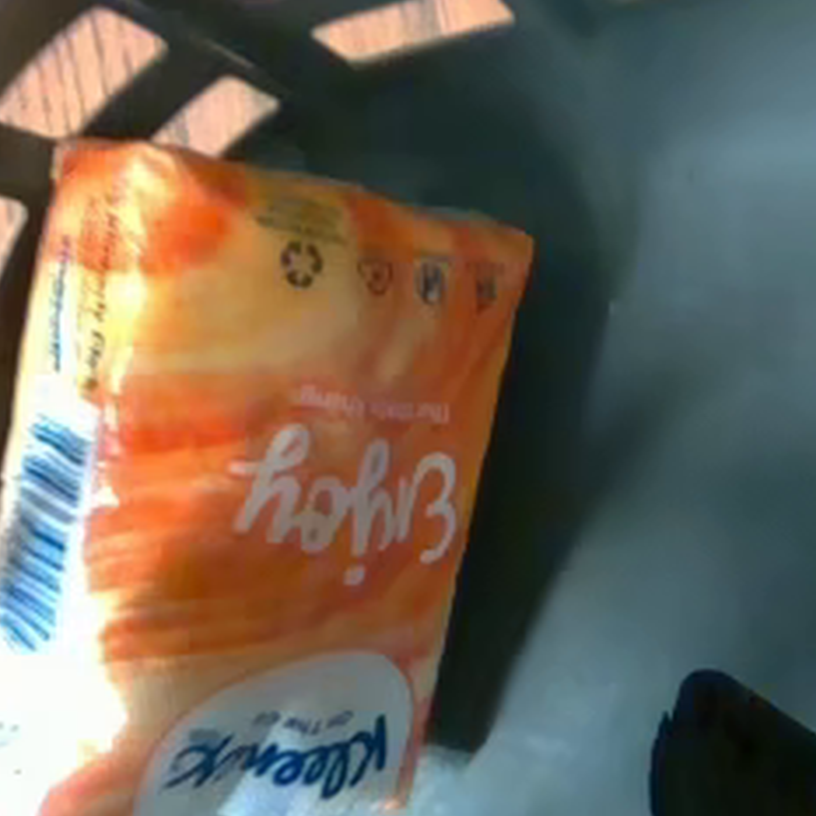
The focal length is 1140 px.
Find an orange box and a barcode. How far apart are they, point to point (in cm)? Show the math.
Orange box: at (264, 344), depth ≈ 11.5 cm
Barcode: at (40, 541), depth ≈ 12.0 cm
Offset across the image ≈ 3.1 cm
Depth offset = 12.0 - 11.5 = 0.5 cm
Straight-line distance = √(offset across the image² + depth offset²) = √(3.1² + 0.5²) = 3.1 cm
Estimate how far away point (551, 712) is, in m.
0.14
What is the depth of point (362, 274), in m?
0.12
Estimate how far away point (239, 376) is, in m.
0.11
